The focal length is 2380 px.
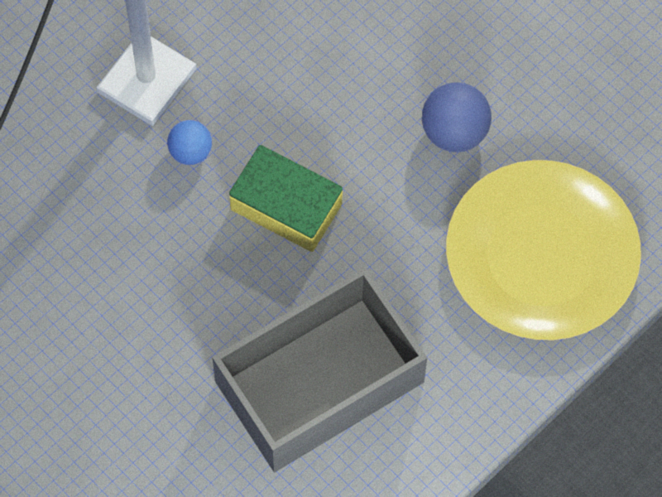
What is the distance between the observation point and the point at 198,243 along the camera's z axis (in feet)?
7.395

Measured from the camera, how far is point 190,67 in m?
2.310

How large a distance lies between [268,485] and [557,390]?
28.1 centimetres

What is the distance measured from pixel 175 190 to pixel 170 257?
6.9 centimetres

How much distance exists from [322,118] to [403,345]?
10.34 inches

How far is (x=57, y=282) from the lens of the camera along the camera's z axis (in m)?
2.238

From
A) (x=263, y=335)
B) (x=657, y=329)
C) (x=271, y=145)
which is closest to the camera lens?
(x=263, y=335)

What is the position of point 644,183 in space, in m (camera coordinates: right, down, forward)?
(0.300, -0.062, 2.281)

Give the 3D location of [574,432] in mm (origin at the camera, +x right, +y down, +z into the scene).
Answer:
(308, 233, 3012)

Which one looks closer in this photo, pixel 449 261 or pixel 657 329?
pixel 449 261

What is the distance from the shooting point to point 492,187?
226.1 cm

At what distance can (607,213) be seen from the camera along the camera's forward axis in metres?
2.254

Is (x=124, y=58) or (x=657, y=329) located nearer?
(x=124, y=58)

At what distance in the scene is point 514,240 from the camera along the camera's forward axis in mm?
2253

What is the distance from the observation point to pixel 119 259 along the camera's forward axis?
7.373 ft

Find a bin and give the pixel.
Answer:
[319,369]

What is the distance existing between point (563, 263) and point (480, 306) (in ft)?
0.311

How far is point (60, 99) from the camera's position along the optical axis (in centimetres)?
231.1

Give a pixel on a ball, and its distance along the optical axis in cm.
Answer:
(189, 142), 225.0 cm
